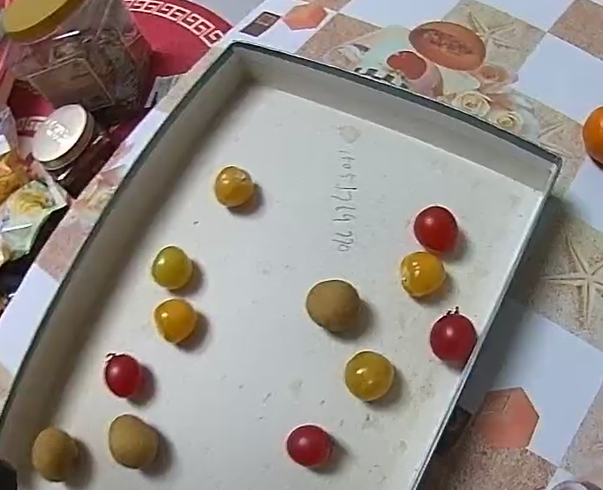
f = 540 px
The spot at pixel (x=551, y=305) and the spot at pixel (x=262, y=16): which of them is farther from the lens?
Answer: spot at pixel (x=262, y=16)
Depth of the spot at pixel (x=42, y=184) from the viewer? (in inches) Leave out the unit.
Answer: 20.8
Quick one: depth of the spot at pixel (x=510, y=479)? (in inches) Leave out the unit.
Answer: 8.9
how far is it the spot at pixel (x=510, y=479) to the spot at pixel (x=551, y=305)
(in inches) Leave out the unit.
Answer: 3.6
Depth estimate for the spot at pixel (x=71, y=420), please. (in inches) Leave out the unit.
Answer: 10.9
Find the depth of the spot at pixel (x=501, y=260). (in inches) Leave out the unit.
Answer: 10.6
